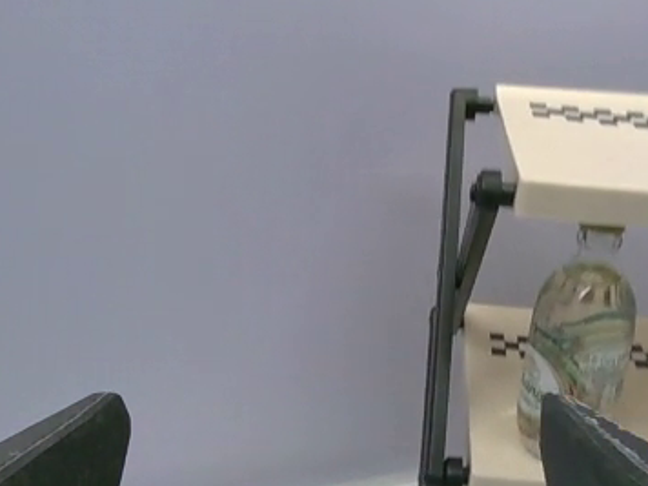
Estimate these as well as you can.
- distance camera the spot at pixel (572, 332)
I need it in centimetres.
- 42.8 centimetres.
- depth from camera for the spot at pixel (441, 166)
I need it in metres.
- 0.673 metres.
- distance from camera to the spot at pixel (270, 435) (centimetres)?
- 73.5 centimetres.
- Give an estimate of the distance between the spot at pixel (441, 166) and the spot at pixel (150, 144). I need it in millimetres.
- 264 millimetres.
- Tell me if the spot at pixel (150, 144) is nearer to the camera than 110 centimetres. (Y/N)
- Y.
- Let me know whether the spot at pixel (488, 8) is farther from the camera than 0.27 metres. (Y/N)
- Y.
